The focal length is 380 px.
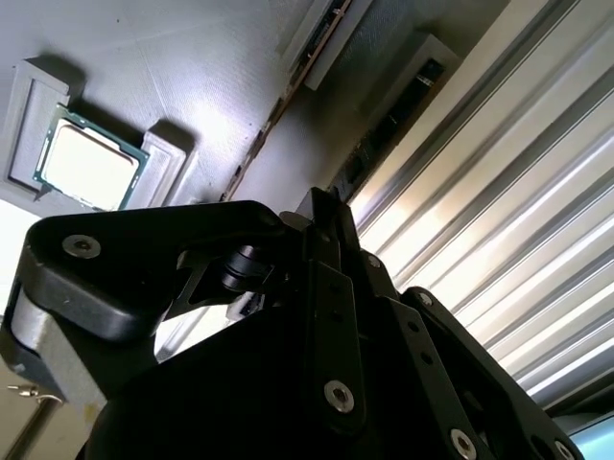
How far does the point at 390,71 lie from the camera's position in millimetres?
147

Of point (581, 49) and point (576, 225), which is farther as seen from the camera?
point (576, 225)

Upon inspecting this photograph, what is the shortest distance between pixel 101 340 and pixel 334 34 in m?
0.111

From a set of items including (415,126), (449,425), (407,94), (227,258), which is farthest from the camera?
(415,126)

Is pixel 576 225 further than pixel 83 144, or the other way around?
pixel 576 225

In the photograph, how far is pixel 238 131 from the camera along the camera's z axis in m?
0.158

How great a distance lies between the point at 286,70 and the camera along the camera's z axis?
14.6 cm

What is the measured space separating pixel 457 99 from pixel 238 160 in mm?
96

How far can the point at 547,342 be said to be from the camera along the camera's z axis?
0.230 m

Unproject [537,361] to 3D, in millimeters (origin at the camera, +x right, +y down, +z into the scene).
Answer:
(147, 84, 239)

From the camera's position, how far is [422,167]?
17.2 cm

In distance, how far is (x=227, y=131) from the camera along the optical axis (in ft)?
0.520

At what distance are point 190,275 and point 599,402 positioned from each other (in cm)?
30.0

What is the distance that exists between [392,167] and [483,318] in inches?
4.46

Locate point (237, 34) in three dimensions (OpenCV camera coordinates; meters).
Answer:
(-0.025, -0.072, 0.140)

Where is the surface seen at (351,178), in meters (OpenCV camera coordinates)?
(0.018, -0.021, 0.153)

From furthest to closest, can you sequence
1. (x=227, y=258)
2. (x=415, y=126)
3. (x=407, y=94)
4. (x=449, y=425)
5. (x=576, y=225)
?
(x=576, y=225) > (x=415, y=126) > (x=407, y=94) > (x=227, y=258) > (x=449, y=425)

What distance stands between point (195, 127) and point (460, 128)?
113 mm

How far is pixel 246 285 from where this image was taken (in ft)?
0.363

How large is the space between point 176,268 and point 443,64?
11.0 cm

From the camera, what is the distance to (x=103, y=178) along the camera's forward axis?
0.511 ft

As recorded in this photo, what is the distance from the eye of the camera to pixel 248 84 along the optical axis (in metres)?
0.149
